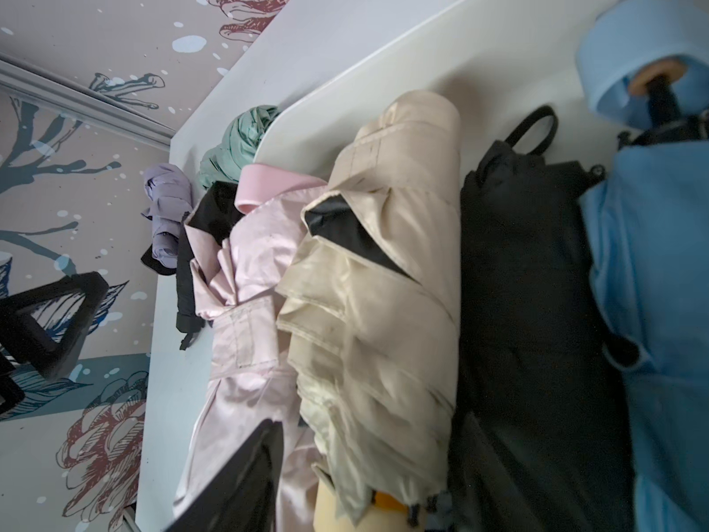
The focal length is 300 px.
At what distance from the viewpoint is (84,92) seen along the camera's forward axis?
0.616m

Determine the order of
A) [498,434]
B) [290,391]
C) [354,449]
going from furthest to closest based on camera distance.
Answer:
[290,391] → [498,434] → [354,449]

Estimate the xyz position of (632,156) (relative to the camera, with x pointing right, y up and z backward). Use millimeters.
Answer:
(93, 34, -94)

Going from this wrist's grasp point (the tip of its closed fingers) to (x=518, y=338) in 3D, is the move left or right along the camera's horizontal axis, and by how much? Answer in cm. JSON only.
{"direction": "right", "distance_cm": 5.6}

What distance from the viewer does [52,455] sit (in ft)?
1.814

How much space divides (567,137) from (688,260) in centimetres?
9.8

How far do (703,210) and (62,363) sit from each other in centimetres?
35.4

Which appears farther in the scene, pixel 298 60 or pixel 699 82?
pixel 298 60

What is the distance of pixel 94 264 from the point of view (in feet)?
2.042

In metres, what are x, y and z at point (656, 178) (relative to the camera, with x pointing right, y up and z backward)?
(0.095, 0.026, -0.088)

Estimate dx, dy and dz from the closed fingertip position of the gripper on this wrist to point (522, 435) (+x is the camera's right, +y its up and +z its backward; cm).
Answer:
(5.2, -0.5, -0.5)

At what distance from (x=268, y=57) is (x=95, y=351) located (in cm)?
60.6

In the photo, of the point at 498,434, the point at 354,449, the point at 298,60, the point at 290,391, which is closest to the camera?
the point at 354,449

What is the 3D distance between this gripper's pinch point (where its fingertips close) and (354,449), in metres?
0.019

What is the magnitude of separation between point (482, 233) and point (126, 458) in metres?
0.804

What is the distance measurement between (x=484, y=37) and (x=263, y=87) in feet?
1.154

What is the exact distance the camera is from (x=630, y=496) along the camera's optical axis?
9.2cm

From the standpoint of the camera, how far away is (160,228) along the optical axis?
1.524 ft

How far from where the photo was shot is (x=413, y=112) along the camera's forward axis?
115mm

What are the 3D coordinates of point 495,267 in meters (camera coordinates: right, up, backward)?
(0.058, -0.001, -0.119)

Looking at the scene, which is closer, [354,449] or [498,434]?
[354,449]

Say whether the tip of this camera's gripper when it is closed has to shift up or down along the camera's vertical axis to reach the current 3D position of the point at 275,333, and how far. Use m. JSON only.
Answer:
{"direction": "up", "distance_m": 0.021}

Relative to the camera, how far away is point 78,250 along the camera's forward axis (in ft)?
1.998

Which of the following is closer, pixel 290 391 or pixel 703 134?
pixel 703 134

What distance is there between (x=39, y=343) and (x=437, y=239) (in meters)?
0.290

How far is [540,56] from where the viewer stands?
0.143 meters

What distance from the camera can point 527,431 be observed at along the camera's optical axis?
100 mm
